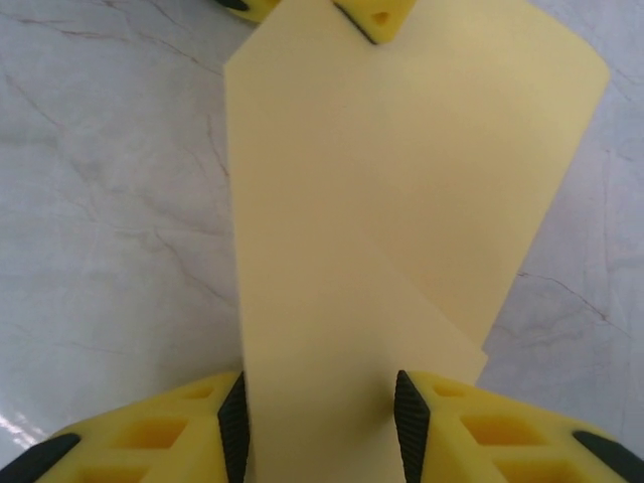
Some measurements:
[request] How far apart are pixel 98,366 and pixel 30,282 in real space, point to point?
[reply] 0.9 inches
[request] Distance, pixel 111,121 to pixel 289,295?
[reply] 2.4 inches
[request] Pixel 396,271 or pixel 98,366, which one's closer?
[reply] pixel 98,366
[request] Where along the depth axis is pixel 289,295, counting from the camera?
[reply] 4.0 inches
